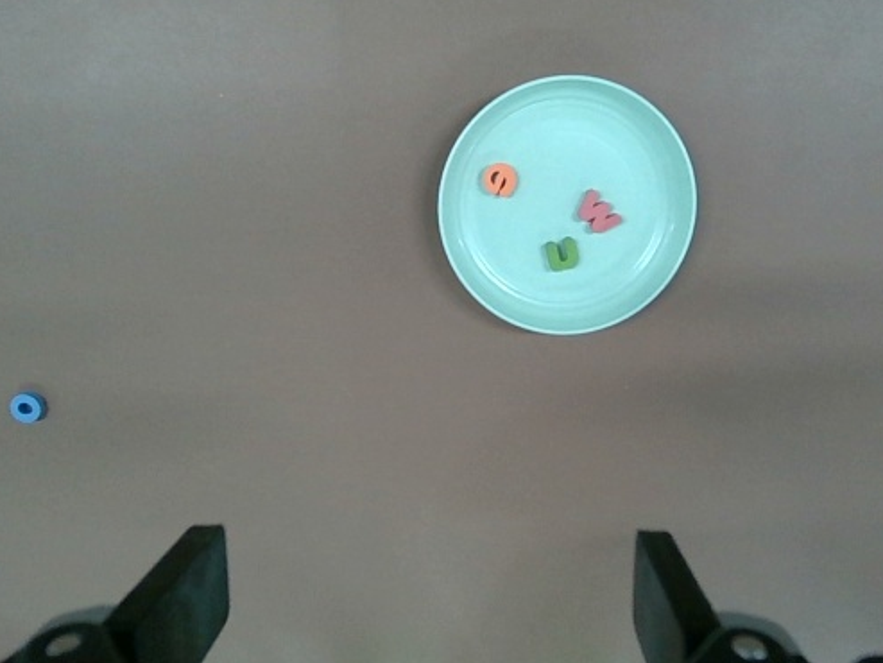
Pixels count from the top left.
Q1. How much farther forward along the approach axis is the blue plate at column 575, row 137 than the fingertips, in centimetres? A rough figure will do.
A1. 39 cm

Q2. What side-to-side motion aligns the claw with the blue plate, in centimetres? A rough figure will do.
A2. right 9 cm

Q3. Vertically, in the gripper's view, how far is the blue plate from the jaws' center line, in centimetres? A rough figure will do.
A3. up 14 cm

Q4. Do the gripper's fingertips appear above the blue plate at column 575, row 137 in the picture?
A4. no

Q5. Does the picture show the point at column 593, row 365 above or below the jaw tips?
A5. above

